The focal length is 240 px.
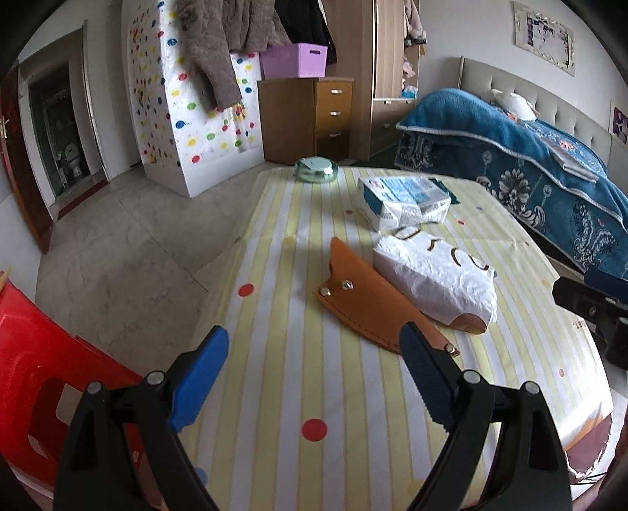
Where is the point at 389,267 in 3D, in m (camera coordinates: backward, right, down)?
(-0.190, 0.062, 0.002)

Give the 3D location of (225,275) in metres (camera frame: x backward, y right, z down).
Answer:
(-0.222, -0.084, 0.010)

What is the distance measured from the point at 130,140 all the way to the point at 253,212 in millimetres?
2713

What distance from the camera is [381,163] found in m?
1.483

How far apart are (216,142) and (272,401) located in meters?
1.395

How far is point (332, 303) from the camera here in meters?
0.183

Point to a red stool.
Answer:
[39,393]

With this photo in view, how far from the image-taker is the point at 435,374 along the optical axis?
72 mm

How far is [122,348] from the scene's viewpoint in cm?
57.0

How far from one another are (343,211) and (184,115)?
117.1 centimetres

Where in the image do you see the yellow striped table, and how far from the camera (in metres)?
(334, 393), 0.139 metres

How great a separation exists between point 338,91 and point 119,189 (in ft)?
6.269

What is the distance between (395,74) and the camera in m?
1.305

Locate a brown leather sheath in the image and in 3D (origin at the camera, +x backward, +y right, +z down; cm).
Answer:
(369, 310), at (-17.6, 4.2, 3.3)

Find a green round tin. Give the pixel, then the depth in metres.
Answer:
(316,169), 0.341 metres

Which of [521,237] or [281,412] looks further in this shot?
[521,237]

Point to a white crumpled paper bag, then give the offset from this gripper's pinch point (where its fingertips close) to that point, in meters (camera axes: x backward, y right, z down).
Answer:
(436, 275), offset (-0.050, 0.101, -0.027)

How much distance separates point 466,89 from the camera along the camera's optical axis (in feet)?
4.660

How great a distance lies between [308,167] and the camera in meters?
0.344

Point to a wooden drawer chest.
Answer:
(309,117)

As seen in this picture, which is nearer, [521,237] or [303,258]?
[303,258]

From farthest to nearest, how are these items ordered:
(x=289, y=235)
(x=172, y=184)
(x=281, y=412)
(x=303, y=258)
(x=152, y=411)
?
1. (x=172, y=184)
2. (x=289, y=235)
3. (x=303, y=258)
4. (x=281, y=412)
5. (x=152, y=411)

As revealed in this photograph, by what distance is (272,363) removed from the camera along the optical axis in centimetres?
15.5
